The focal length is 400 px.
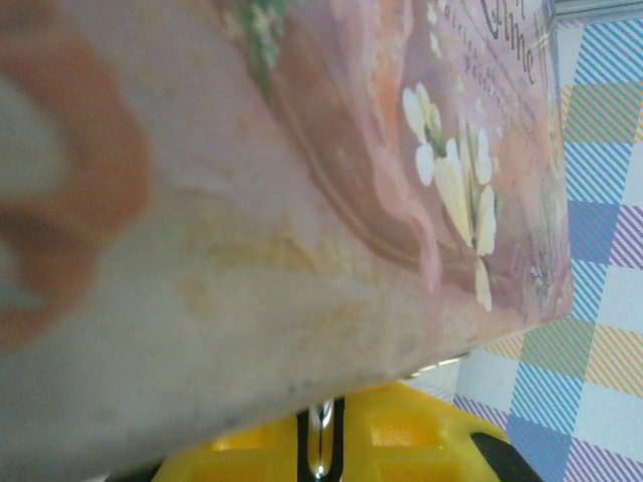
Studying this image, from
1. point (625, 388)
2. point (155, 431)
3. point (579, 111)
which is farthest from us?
point (579, 111)

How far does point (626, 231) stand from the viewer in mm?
559

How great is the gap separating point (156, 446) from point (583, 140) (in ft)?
2.339

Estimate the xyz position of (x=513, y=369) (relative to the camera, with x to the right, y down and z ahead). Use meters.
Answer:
(0.321, 0.205, 0.634)

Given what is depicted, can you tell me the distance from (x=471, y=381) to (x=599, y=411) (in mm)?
179

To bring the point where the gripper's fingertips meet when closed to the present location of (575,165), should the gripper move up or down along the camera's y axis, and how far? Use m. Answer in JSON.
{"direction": "up", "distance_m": 0.153}

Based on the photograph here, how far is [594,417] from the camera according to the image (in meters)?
0.572

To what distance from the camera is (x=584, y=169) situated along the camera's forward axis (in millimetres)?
591

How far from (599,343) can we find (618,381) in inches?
2.13

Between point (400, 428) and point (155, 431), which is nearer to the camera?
point (155, 431)

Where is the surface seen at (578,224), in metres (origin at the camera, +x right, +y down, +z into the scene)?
(0.398, -0.027, 0.592)

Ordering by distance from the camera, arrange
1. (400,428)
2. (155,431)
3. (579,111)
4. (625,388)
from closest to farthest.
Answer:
(155,431)
(400,428)
(625,388)
(579,111)

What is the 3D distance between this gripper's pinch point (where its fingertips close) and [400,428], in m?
0.026

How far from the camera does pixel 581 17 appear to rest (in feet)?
1.939

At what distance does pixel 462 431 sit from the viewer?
0.063 metres

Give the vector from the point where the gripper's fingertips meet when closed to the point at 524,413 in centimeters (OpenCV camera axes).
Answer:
(33.2, 23.7, 52.9)

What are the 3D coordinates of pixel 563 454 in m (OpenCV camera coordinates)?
(0.376, 0.322, 0.592)

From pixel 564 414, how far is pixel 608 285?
0.675 ft

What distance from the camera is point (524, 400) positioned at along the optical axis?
62.4 centimetres

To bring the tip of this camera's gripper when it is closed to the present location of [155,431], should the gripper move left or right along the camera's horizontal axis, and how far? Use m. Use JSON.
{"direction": "left", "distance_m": 0.021}

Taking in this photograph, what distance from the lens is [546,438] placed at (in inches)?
23.82

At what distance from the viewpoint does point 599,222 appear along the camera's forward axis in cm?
57.8

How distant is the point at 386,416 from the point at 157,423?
40mm

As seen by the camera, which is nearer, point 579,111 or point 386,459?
point 386,459

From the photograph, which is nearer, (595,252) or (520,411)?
(595,252)

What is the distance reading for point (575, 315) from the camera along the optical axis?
590mm

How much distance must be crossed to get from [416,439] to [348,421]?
1.4 centimetres
